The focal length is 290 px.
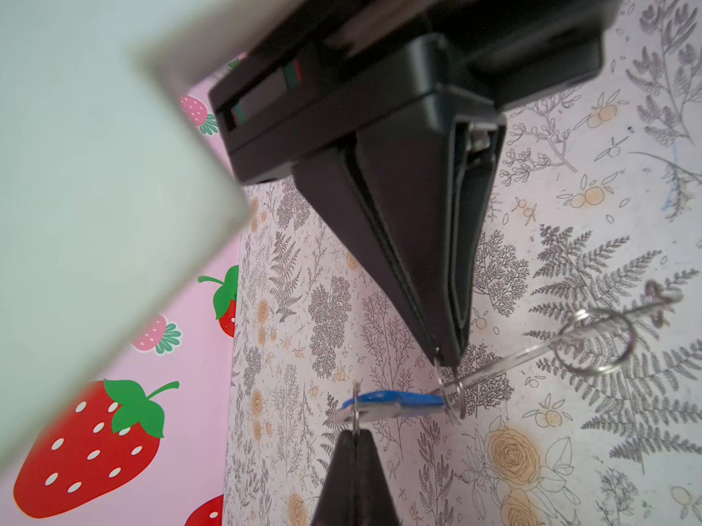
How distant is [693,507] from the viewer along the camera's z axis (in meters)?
0.156

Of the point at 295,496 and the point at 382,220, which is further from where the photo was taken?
the point at 295,496

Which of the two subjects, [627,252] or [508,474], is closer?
[627,252]

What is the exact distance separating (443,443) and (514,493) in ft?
0.205

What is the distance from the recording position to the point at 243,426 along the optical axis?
0.525 meters

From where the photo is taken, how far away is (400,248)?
3.09 inches

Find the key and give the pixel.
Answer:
(395, 400)

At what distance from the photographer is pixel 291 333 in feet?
1.511

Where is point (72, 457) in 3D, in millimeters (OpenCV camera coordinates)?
(-428, 281, 447)

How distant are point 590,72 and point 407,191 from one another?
0.197ft

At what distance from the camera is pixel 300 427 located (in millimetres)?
410

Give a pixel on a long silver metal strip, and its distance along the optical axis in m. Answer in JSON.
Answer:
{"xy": [517, 357], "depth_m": 0.227}

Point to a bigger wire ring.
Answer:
(596, 341)

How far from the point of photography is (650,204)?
0.192 metres

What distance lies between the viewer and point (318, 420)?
0.386 meters

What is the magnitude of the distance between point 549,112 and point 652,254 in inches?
5.13

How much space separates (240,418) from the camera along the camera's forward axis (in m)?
0.539

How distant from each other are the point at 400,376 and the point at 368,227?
0.861 ft

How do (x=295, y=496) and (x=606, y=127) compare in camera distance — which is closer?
(x=606, y=127)

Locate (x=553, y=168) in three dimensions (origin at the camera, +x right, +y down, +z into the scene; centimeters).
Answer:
(16.3, -7.1, 23.7)
